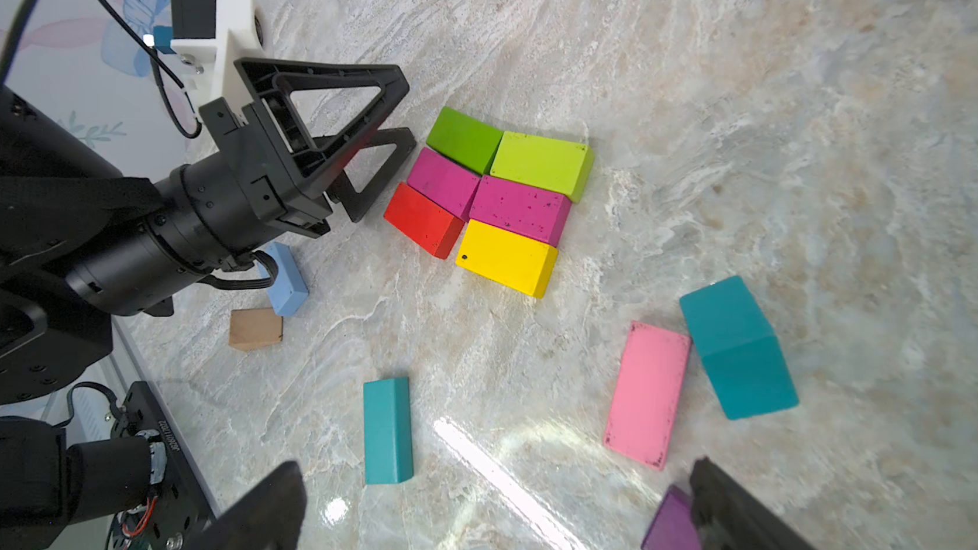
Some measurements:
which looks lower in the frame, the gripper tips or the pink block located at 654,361 the gripper tips
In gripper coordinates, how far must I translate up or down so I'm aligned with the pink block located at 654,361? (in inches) down by 1.6 inches
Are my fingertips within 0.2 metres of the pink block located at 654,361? yes
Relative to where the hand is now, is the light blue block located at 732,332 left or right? right
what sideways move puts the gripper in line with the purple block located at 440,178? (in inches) left by 1.9 inches
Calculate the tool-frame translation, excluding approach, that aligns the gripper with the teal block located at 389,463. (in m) left by 0.074 metres, down by 0.134 metres
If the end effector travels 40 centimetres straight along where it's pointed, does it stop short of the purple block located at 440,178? no
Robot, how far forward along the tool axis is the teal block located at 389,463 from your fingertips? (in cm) 10.7 centimetres
